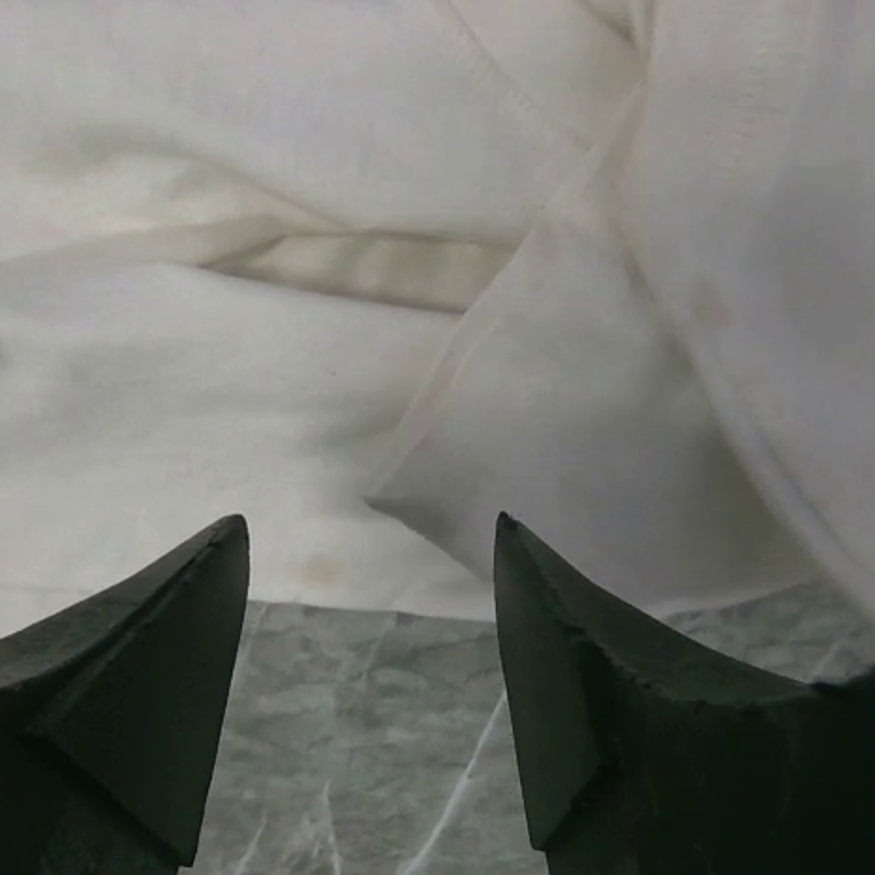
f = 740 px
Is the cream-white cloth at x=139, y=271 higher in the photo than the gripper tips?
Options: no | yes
yes
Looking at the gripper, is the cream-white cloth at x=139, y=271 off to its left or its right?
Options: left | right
left
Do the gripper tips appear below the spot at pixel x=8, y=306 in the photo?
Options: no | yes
yes
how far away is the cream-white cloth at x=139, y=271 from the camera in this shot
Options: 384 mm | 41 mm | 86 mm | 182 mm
182 mm
